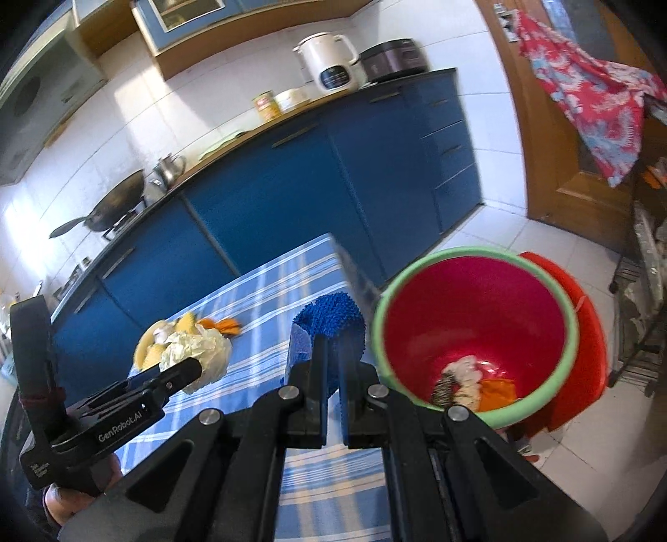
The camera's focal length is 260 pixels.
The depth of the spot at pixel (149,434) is 27.2 centimetres.
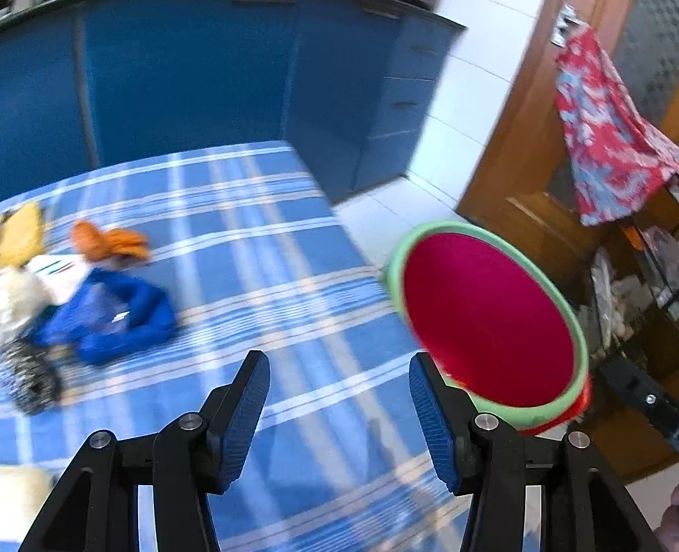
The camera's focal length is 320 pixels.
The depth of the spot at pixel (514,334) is 40.1 centimetres.
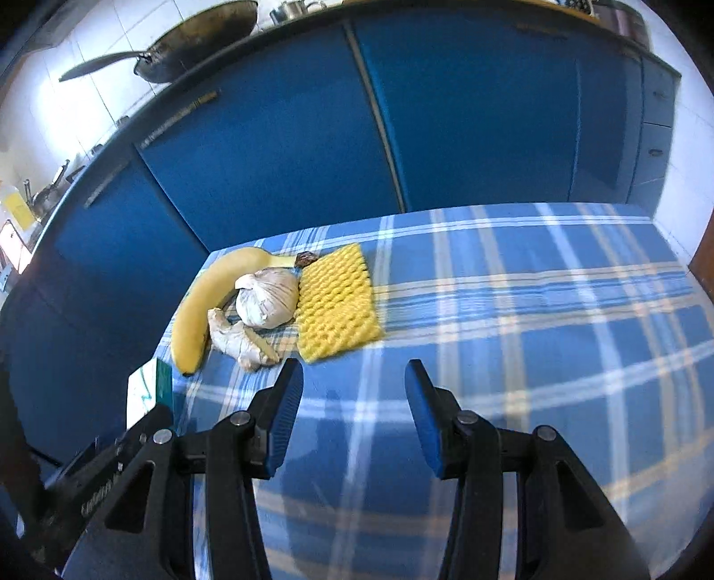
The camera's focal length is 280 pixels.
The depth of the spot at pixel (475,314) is 16.3 centimetres.
